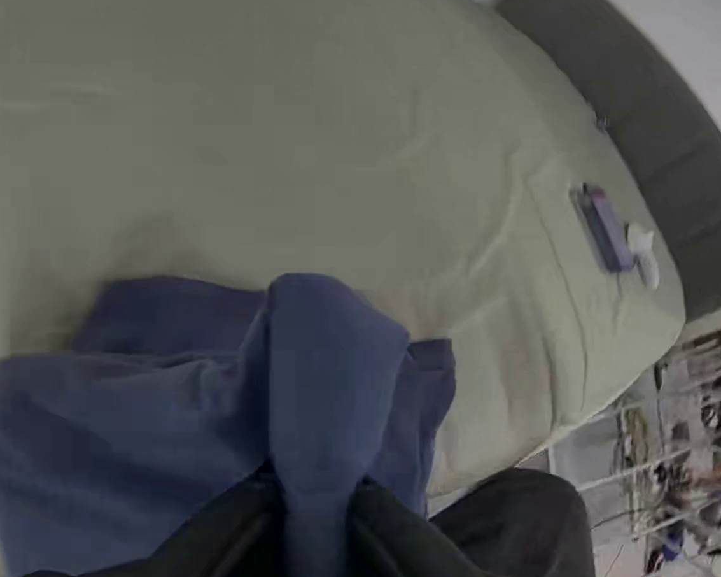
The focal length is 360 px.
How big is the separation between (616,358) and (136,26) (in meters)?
0.68

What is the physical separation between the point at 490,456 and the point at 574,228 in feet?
1.15

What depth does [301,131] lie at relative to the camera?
0.900ft

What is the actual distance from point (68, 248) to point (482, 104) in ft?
1.70

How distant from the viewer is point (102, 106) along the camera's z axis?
0.20m

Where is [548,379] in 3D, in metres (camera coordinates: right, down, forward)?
(0.187, 0.085, 0.320)

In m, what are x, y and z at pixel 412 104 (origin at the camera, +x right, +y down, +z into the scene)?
(0.062, -0.206, 0.372)

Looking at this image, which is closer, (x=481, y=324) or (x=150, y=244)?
(x=150, y=244)

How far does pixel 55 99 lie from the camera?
0.592ft

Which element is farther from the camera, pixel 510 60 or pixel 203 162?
pixel 510 60

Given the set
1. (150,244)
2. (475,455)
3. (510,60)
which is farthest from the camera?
(510,60)

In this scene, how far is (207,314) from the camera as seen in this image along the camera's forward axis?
182 millimetres

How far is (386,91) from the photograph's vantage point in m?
0.36

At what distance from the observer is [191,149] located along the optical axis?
22.0 centimetres

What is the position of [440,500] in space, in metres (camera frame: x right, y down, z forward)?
(0.068, 0.168, 0.255)

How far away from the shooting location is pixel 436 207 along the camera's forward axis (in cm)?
31.5

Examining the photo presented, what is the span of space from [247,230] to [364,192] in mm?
105

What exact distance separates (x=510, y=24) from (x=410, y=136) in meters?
0.94

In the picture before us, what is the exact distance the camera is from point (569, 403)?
0.33 m

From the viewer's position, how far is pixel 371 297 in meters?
0.24

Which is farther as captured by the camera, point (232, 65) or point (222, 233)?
point (232, 65)

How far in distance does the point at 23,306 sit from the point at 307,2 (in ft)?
1.60

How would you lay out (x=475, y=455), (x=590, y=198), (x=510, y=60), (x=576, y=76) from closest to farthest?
(x=475, y=455)
(x=590, y=198)
(x=510, y=60)
(x=576, y=76)
